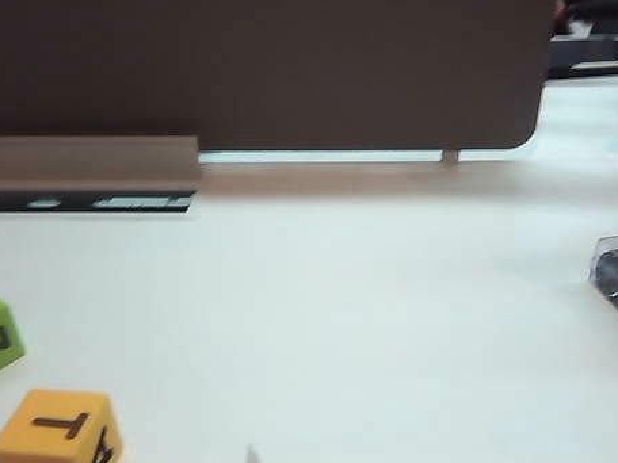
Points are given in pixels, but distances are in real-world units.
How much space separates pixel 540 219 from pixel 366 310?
25.9cm

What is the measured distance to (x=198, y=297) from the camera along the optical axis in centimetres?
56.0

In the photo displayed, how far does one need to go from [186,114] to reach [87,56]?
127mm

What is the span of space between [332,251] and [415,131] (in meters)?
0.237

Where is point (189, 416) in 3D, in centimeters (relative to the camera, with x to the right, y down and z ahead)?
(-8.5, 13.1, 43.4)

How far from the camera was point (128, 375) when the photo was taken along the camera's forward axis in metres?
0.472

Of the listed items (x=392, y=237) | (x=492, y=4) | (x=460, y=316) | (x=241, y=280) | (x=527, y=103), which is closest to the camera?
(x=460, y=316)

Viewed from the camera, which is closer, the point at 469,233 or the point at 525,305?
the point at 525,305

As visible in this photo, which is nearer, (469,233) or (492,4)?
(469,233)

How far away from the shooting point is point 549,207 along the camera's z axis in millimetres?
695

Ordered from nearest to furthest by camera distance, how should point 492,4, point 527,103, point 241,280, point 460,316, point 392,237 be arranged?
point 460,316
point 241,280
point 392,237
point 492,4
point 527,103

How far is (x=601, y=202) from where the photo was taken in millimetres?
705

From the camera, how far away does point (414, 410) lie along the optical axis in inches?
16.97

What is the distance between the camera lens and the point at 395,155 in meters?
0.840

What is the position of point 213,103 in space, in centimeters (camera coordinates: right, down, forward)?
(-11.6, -15.6, 76.4)

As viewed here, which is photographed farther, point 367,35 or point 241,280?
point 367,35

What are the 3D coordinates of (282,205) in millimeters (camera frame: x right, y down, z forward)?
(-31, -31, 716)

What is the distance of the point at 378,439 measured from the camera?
41.0 cm

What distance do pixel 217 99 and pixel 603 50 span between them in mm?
883

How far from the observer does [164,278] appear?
0.589 m

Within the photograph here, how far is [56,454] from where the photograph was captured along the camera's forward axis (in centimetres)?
34.5

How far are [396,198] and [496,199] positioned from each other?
11.7 centimetres

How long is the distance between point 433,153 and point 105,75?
0.427 meters
